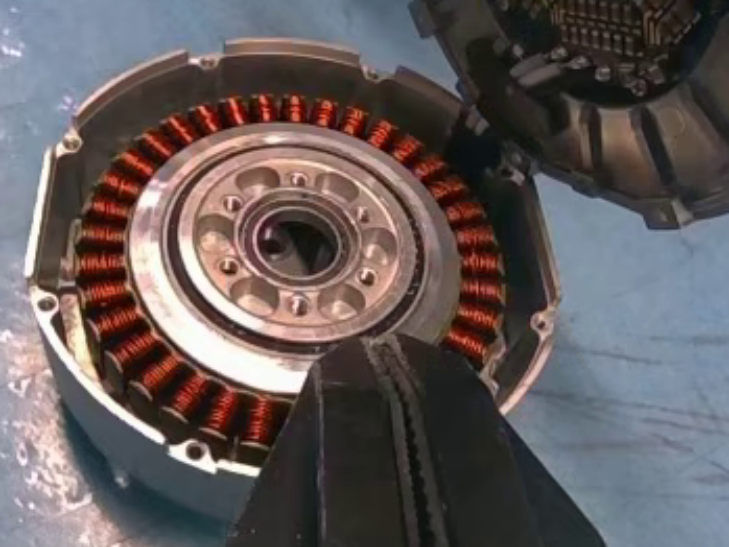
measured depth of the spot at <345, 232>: 15.2 cm
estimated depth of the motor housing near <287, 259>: 15.1 cm
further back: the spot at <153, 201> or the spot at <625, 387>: The spot at <625, 387>
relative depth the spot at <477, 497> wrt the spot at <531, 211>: -9.0 cm
